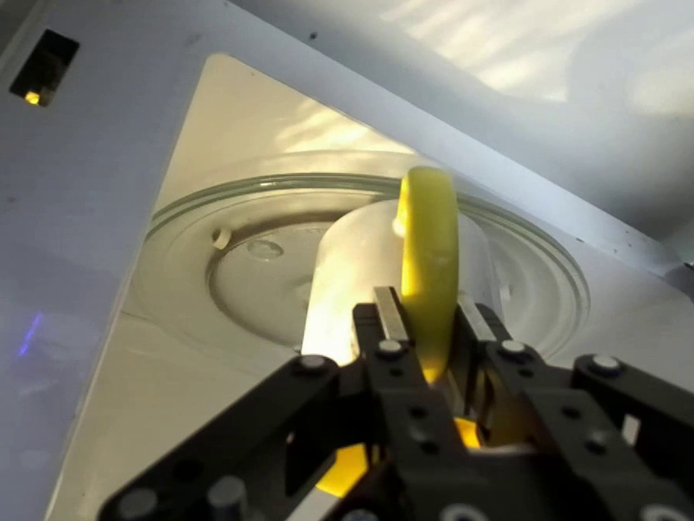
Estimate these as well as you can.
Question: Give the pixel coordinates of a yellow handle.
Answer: (x=431, y=244)

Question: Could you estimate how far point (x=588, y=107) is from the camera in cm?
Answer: It's 25.1cm away.

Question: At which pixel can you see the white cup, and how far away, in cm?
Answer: (x=346, y=275), 19.6cm

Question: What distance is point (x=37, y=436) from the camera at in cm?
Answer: 11.0cm, roughly.

